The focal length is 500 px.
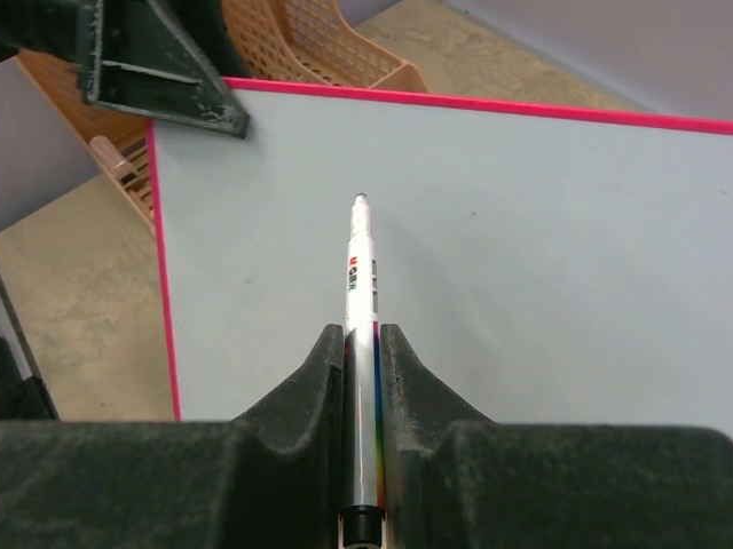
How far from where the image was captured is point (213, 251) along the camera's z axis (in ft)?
1.02

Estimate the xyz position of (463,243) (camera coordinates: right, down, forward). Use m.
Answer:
(0.049, -0.016, 0.254)

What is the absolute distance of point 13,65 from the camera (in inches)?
21.42

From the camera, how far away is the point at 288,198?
0.917ft

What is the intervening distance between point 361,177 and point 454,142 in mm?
51

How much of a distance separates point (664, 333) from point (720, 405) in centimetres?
4.7

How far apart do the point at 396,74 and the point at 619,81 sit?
0.949ft

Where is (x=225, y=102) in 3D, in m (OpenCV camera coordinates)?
(-0.074, -0.091, 0.263)

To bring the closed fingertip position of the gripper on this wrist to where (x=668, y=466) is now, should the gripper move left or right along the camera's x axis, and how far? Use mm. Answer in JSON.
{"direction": "right", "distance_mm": 21}

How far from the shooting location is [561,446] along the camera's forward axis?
0.107 feet

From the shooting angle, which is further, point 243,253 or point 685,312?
point 243,253

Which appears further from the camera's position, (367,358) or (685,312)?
(685,312)

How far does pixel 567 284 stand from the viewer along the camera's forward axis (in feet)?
0.80

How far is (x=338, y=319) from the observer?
0.30 meters

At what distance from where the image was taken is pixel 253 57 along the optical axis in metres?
0.67

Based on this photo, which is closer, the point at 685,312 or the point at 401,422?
the point at 401,422

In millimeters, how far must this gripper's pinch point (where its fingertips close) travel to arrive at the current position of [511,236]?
124

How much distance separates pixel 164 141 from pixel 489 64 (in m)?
0.51

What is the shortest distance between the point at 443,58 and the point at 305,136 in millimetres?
499

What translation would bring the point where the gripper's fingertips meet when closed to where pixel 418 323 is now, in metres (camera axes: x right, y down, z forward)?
(0.030, 0.010, 0.131)

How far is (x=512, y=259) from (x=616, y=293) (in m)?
0.05

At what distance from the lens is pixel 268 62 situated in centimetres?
63.7

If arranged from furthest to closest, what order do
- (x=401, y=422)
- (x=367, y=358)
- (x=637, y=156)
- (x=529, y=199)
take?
1. (x=529, y=199)
2. (x=637, y=156)
3. (x=367, y=358)
4. (x=401, y=422)

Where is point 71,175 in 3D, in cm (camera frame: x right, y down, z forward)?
(-38.9, -13.0, 65.4)

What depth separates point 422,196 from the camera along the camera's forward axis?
252 millimetres

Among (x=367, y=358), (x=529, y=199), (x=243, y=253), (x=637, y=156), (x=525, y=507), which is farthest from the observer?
(x=243, y=253)

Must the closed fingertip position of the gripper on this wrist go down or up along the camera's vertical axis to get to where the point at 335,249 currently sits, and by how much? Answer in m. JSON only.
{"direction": "up", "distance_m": 0.032}
